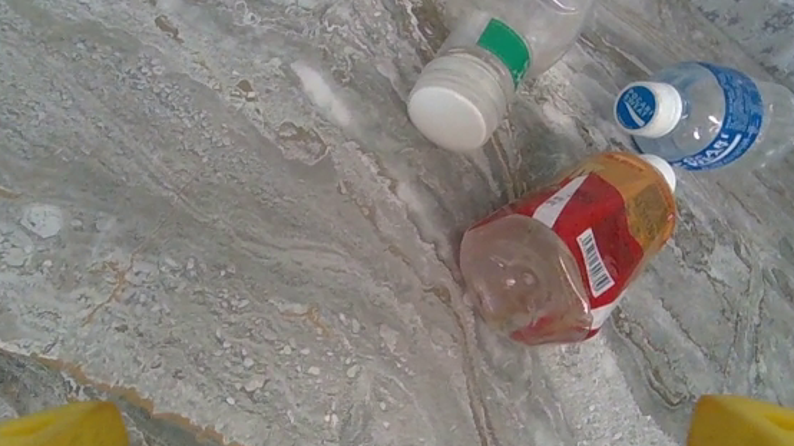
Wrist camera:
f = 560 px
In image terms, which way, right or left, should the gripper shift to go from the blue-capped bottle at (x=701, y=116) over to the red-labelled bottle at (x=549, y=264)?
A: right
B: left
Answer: B: left
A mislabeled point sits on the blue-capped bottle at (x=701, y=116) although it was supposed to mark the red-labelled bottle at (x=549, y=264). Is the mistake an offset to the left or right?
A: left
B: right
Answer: B: right
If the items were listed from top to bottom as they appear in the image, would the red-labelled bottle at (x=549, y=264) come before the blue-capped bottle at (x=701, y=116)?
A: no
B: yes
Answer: A: no
